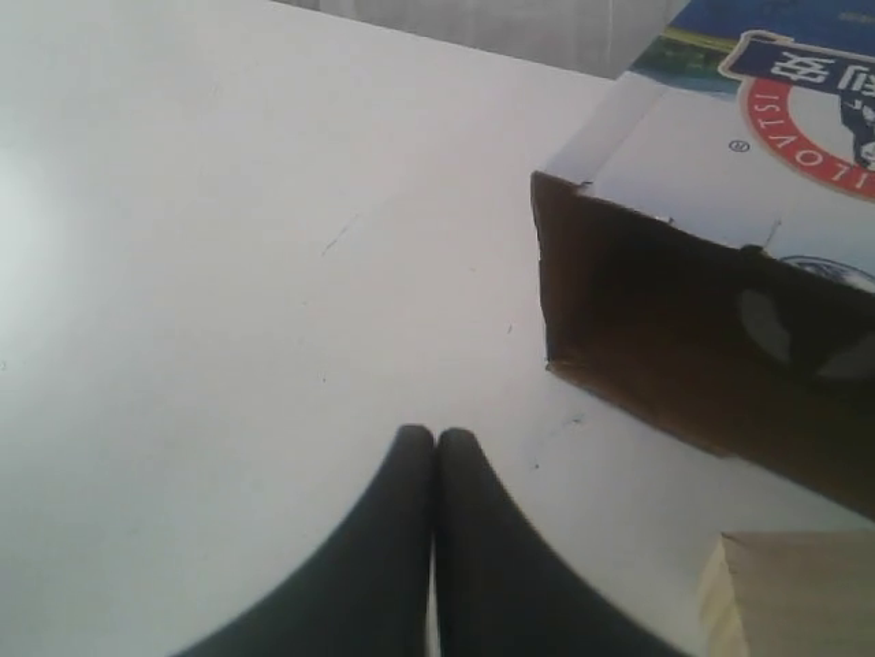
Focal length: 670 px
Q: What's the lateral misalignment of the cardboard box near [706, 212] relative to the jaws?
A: 0.105 m to the right.
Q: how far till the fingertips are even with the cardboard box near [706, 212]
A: 0.150 m.
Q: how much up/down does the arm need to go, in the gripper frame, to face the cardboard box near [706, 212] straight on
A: 0.013 m up.
